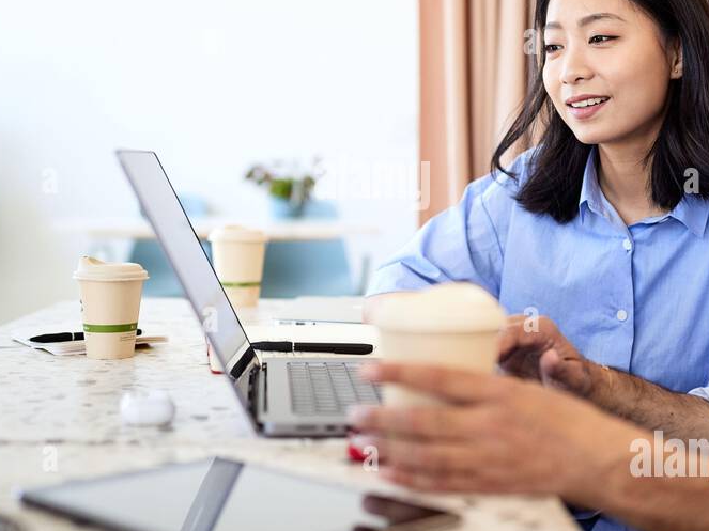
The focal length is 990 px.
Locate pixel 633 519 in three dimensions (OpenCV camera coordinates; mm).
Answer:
(203, 185, 725)

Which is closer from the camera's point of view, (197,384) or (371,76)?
(197,384)

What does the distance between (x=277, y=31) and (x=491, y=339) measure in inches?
166

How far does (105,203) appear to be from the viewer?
4.82 m

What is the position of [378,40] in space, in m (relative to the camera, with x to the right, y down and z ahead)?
(0.11, -1.08, 4.73)

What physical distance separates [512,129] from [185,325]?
639 mm

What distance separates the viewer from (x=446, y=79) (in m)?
3.76

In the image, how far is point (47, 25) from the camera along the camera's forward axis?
4800mm

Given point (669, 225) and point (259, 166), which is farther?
point (259, 166)

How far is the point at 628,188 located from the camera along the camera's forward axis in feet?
5.04

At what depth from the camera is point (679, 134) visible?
4.99 feet

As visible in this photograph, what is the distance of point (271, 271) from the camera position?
3456mm

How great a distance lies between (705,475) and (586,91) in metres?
0.88

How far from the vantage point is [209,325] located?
38.5 inches

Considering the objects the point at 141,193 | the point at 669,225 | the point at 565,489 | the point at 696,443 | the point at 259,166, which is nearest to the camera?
the point at 565,489

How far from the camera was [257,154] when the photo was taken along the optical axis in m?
4.76

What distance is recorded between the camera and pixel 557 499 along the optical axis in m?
0.73

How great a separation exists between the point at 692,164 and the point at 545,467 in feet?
3.02

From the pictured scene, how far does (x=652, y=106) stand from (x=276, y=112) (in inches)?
133

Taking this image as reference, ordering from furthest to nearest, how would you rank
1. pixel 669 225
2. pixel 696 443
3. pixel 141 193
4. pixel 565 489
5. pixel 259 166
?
1. pixel 259 166
2. pixel 669 225
3. pixel 696 443
4. pixel 141 193
5. pixel 565 489

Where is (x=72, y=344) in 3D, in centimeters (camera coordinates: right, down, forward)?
(-37, 10, 132)

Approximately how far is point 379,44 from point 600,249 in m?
3.43

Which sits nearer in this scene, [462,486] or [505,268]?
[462,486]
